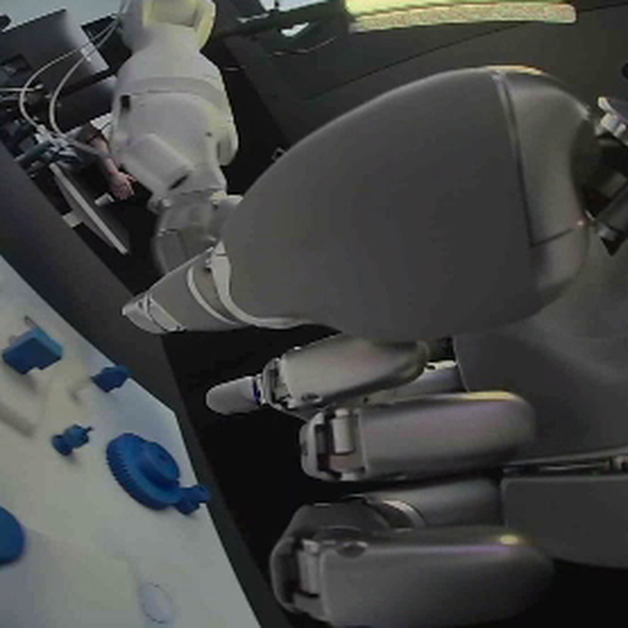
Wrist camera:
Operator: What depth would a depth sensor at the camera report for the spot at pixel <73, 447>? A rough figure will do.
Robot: 15 centimeters
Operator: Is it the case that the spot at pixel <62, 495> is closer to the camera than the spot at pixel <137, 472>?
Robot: Yep
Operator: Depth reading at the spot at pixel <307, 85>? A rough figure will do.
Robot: 216 centimeters
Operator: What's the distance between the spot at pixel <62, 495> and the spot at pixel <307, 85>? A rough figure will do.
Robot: 287 centimeters
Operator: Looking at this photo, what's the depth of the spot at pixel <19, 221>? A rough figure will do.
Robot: 31 centimeters
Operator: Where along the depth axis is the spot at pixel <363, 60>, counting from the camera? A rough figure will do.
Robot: 162 centimeters
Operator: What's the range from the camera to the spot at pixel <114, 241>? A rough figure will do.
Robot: 152 centimeters
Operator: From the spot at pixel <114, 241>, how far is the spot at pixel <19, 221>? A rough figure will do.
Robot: 138 centimeters
